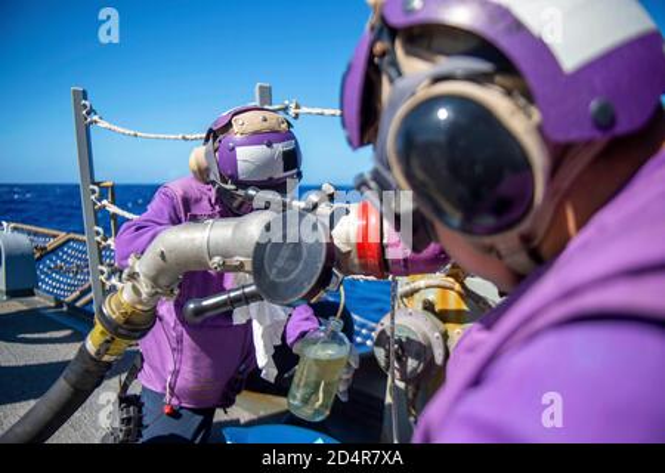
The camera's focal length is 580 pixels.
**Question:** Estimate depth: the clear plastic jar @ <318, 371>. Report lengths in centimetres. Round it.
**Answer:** 133 cm or so.

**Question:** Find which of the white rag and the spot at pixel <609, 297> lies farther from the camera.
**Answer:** The white rag is the more distant one.

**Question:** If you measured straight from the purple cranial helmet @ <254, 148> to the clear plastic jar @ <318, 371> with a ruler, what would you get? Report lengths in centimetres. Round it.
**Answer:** roughly 56 cm

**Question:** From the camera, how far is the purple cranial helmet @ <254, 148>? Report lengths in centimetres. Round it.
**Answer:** Somewhere near 142 cm.

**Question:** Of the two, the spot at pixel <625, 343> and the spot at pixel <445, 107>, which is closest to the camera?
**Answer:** The spot at pixel <625, 343> is in front.

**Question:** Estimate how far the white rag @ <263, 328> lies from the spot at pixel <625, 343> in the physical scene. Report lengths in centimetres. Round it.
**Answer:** Estimated: 112 cm.

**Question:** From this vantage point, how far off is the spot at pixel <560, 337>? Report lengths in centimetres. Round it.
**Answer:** Approximately 61 cm.

